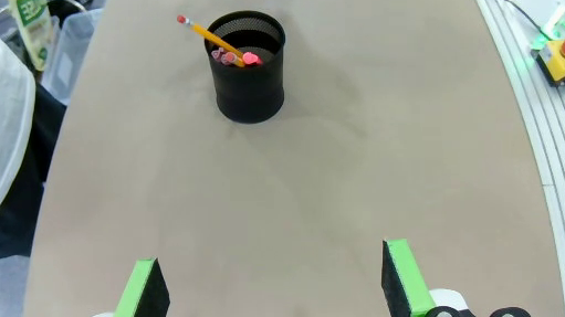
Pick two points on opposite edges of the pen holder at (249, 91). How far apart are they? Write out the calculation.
True span ≈ 12.4 cm
Opposite edges: (244, 11), (244, 122)
Span in pixels = 122 − 11 = 111 px
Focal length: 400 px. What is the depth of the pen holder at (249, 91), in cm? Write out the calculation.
Depth = focal length × true span / span in pixels = 400 × 12.4 / 111 = 44.7 cm
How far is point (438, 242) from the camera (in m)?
0.39
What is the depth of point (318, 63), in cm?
50.3
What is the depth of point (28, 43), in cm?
154.0
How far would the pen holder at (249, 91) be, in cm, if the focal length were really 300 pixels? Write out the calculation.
Depth = focal length × true span / span in pixels = 300 × 12.4 / 111 = 33.5 cm
